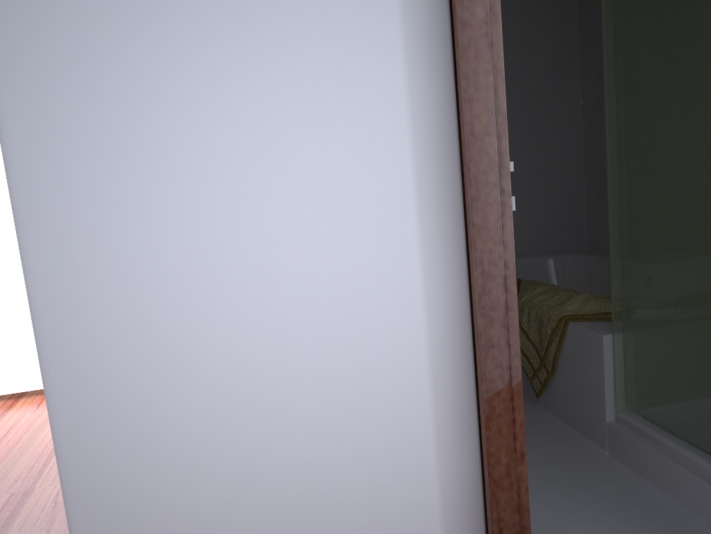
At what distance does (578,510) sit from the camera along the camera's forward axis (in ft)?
6.33

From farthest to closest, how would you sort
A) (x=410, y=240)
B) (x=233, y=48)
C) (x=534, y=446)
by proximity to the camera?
(x=534, y=446)
(x=410, y=240)
(x=233, y=48)

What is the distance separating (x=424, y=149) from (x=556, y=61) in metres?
3.24

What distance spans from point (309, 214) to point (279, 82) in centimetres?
22

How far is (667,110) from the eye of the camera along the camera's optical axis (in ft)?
6.02

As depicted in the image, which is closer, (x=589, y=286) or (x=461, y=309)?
(x=461, y=309)

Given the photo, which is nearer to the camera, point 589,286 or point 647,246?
point 647,246

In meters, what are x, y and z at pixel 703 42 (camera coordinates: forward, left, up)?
(1.67, -0.94, 0.61)

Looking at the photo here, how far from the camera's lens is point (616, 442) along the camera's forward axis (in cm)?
221

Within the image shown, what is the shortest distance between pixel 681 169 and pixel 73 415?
1.71m

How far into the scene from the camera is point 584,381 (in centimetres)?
236

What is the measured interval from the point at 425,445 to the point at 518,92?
321 centimetres

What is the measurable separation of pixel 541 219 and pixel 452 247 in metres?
3.10

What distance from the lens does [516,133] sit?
154 inches

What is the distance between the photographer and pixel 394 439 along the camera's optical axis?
114cm

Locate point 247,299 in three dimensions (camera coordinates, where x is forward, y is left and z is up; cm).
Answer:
(105, 18, -6)

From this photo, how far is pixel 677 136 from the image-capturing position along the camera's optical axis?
1.81 metres

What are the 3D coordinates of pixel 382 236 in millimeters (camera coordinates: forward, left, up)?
(1085, -48, 54)

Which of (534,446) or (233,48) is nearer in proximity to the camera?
(233,48)

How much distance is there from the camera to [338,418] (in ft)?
3.64

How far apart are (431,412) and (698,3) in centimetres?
137

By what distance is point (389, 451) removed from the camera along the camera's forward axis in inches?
44.8

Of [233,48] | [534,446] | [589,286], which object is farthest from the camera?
[589,286]
